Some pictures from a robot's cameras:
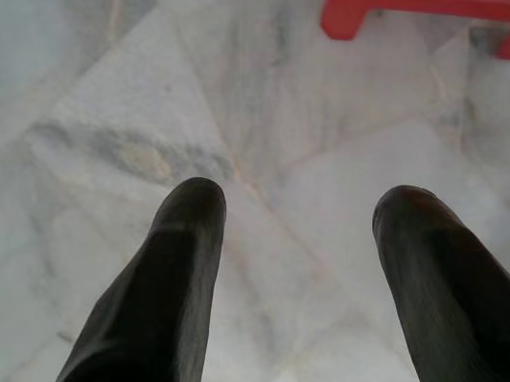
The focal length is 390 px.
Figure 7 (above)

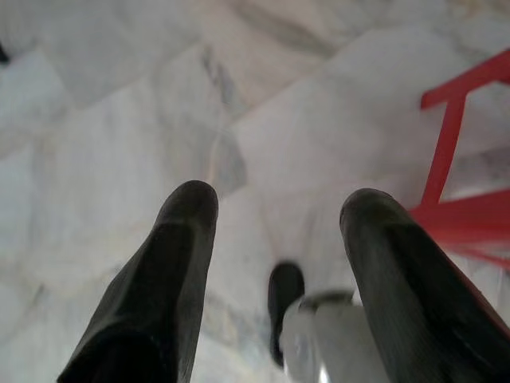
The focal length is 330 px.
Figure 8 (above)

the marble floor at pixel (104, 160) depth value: 70.6 cm
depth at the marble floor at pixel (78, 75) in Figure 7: 74.0 cm
